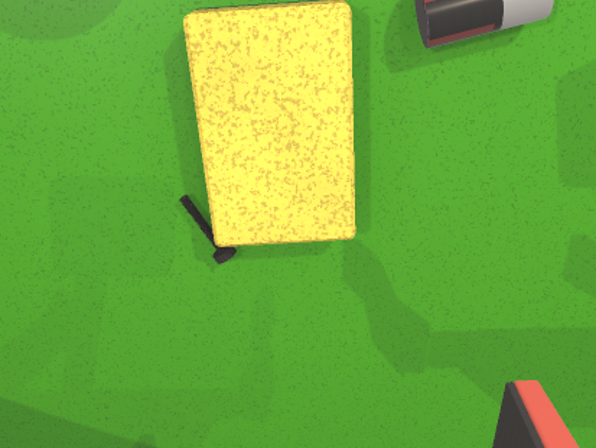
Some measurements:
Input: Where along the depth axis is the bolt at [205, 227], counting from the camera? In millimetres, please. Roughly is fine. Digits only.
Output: 305
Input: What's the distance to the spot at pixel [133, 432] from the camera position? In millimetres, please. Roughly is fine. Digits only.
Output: 371
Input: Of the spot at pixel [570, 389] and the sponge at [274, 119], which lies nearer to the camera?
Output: sponge at [274, 119]
